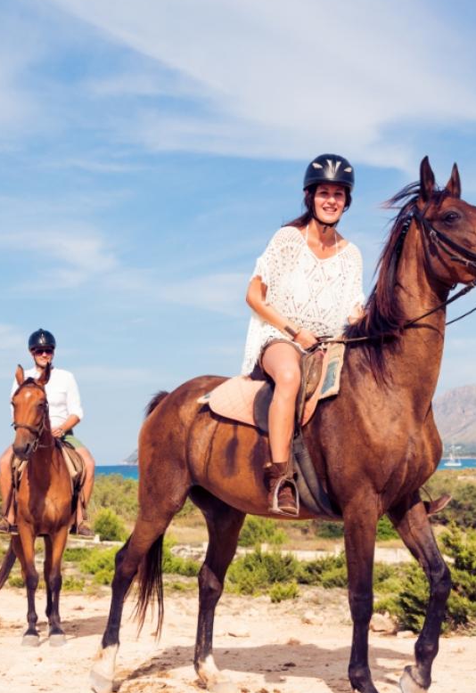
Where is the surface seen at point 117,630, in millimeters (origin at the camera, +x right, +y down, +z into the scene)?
(-1018, 2393, 7042)

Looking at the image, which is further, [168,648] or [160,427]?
[168,648]

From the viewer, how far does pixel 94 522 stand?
24.8m

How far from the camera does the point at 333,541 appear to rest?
2895 cm

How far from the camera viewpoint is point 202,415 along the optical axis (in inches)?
273

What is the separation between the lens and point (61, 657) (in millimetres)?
8265

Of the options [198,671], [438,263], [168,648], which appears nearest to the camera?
[438,263]

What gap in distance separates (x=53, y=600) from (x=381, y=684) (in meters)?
4.46

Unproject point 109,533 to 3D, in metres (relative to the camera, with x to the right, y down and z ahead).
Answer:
(-3.67, 5.32, 23.82)

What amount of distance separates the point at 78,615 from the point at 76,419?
3533 mm

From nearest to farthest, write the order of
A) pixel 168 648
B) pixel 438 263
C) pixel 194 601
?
pixel 438 263 < pixel 168 648 < pixel 194 601

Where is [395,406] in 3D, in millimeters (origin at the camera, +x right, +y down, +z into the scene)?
(1070, 409, 5688)

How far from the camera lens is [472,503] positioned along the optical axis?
33929mm

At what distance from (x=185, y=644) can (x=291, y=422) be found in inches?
175

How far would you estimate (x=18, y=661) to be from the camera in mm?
7936

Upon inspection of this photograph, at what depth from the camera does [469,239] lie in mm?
5526

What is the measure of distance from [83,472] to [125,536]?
1487 centimetres

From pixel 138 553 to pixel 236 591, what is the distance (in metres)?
8.65

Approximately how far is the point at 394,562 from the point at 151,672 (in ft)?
47.5

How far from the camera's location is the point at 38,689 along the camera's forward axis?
6.76 meters

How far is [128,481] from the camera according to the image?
47516 millimetres

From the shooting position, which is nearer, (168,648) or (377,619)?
(168,648)

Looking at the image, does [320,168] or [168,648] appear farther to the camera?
[168,648]
